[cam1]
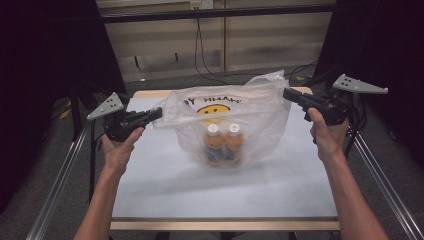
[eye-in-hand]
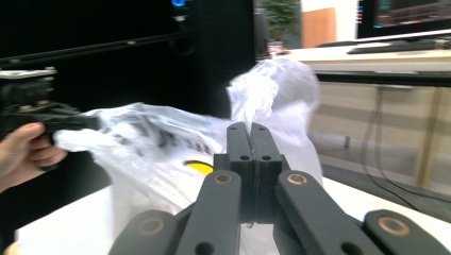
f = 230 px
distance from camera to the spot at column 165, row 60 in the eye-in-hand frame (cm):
135
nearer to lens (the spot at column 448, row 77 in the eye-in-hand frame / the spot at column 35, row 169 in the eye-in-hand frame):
spot at column 35, row 169 in the eye-in-hand frame
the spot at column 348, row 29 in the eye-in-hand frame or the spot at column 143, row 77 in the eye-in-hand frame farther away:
spot at column 348, row 29 in the eye-in-hand frame
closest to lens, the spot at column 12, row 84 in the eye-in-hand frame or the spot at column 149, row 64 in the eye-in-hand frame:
spot at column 12, row 84 in the eye-in-hand frame
